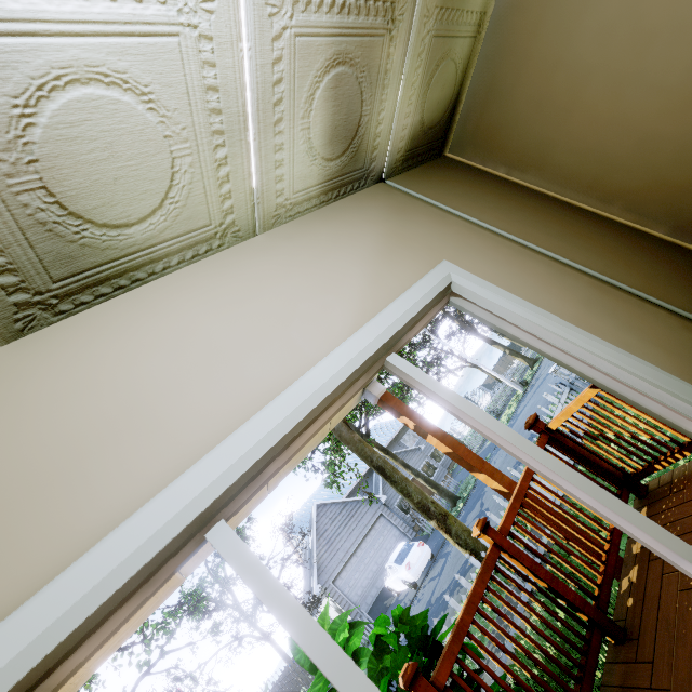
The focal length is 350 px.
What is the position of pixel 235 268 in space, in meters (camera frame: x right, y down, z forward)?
(-0.44, -0.31, 1.39)

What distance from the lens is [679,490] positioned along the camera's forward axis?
108 inches

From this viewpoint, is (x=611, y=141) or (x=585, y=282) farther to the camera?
(x=611, y=141)

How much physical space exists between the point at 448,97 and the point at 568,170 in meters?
0.92

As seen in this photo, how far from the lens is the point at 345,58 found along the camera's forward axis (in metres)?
1.42

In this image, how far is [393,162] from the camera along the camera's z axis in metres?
2.13

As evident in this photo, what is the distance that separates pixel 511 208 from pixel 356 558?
23.2 metres

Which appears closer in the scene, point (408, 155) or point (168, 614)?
point (408, 155)

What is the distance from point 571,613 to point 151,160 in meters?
3.56

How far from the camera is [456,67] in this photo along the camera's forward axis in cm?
212

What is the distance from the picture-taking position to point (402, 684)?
2.06m

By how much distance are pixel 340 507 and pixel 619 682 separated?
22210 mm

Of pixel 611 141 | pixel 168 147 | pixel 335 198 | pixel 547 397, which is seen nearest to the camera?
pixel 168 147

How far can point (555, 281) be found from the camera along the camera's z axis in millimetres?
1620

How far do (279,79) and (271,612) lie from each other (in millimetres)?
1596

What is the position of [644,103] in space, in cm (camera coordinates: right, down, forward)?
(164, -133, 190)

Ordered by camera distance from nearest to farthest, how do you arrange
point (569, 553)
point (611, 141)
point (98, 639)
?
1. point (98, 639)
2. point (611, 141)
3. point (569, 553)

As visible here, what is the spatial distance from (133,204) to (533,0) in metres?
2.46

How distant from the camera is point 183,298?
4.05 feet

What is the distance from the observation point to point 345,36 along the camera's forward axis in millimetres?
1363

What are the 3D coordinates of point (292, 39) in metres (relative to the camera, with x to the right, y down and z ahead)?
(-0.19, -1.06, 1.20)

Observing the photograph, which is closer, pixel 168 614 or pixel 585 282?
pixel 585 282

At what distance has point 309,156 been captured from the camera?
1.56 m
